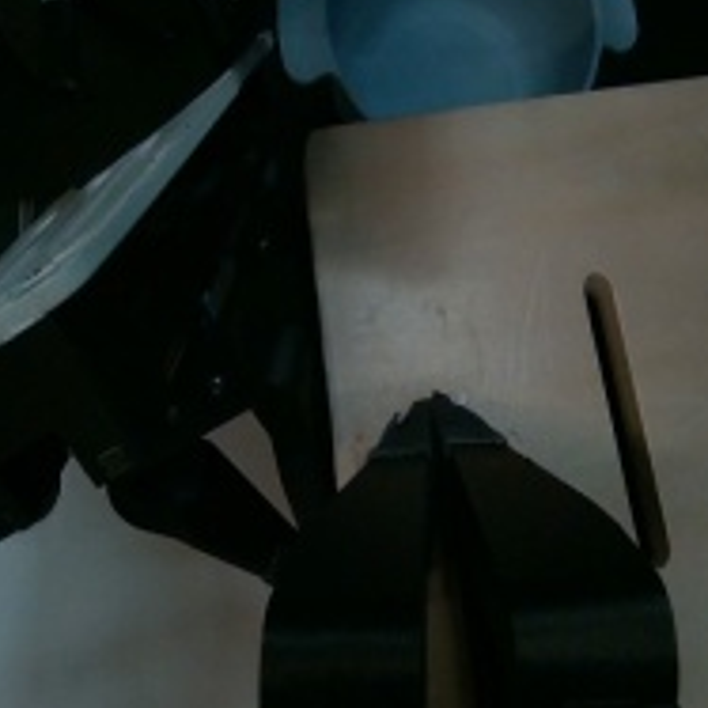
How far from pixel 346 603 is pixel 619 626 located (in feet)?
0.110

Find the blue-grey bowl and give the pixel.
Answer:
(467,20)

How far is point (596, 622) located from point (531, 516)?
20 mm

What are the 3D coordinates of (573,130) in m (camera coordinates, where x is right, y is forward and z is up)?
(0.060, 0.159, 0.046)

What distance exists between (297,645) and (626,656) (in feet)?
0.131

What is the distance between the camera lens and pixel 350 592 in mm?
76

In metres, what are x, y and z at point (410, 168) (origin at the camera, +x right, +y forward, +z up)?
(0.015, 0.156, 0.037)

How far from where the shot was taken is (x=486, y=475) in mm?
101

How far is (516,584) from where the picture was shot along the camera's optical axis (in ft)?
0.246

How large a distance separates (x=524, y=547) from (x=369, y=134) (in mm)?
103

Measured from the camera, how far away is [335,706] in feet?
0.233

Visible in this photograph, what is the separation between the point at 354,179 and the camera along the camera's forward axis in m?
0.155

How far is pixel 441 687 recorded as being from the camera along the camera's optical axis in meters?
0.116

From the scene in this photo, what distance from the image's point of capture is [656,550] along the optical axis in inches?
5.32

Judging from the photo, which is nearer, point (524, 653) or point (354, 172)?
point (524, 653)

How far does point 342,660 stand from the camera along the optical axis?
0.071 meters
